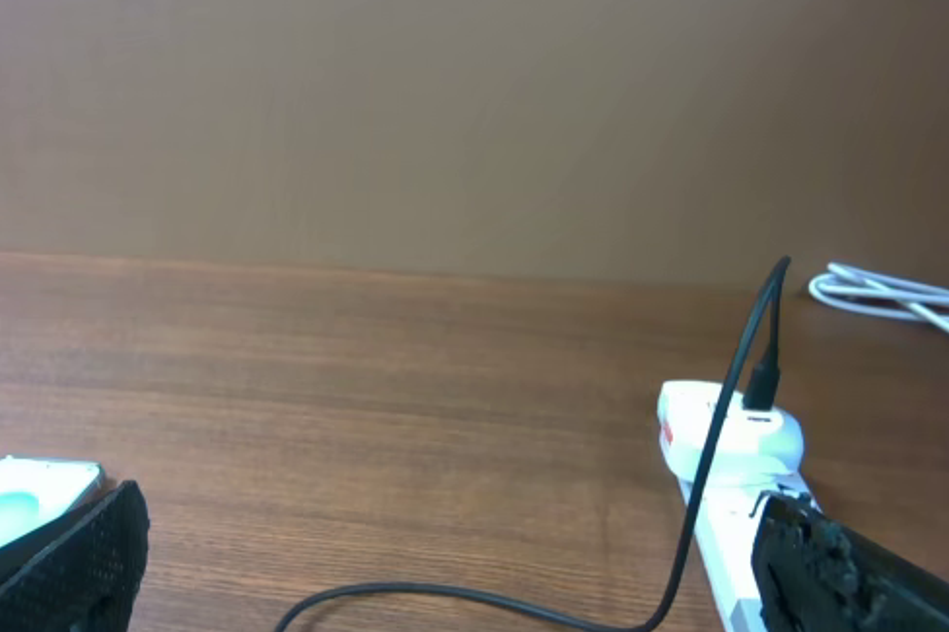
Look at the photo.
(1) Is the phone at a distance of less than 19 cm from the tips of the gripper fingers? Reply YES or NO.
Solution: NO
